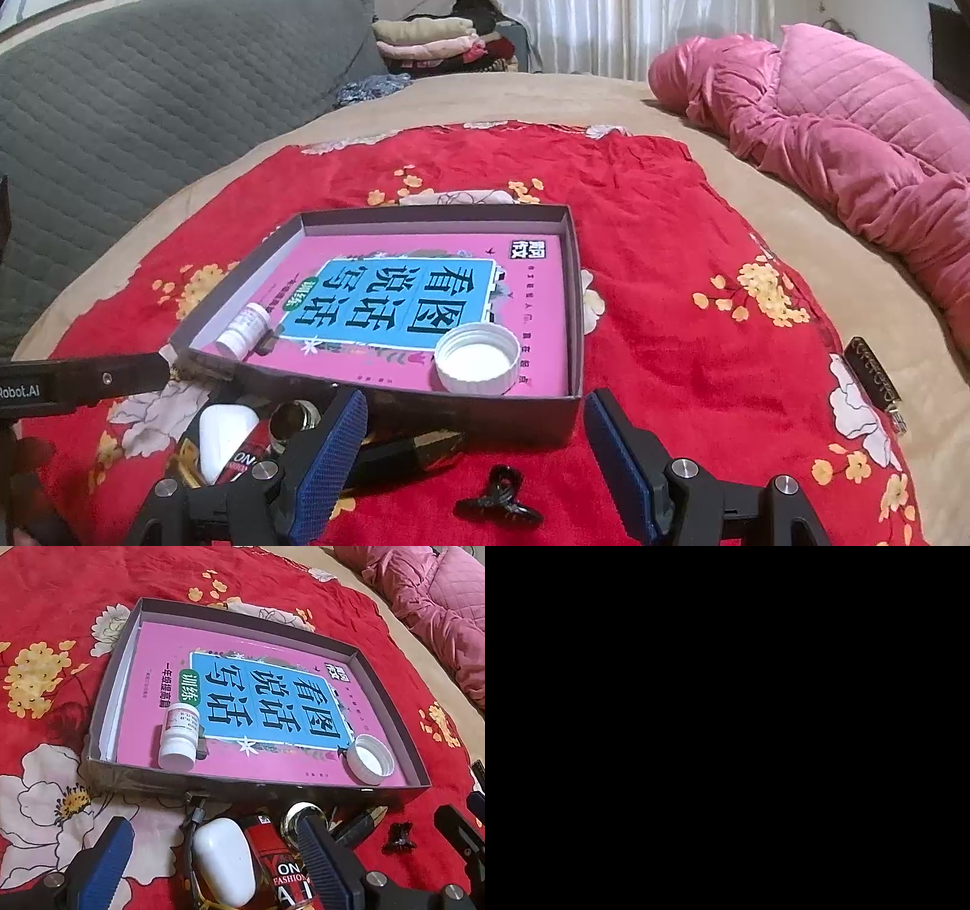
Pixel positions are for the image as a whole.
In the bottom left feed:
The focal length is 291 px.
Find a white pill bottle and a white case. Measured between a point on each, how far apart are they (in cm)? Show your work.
White pill bottle: pixel (179, 736), depth: about 19.5 cm
White case: pixel (224, 861), depth: about 16.7 cm
Difference in the image plane: about 8.2 cm
Depth difference = 19.5 - 16.7 = 2.8 cm
Total distance = sqrt(difference in the image plane^2 + depth difference^2) = sqrt(8.2^2 + 2.8^2) = 8.7 cm
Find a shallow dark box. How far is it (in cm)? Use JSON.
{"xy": [253, 783], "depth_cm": 18.2}
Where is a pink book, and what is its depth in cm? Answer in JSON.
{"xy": [259, 693], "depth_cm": 28.0}
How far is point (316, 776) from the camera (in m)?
0.24
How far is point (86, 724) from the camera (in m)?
0.21
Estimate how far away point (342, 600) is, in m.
0.53
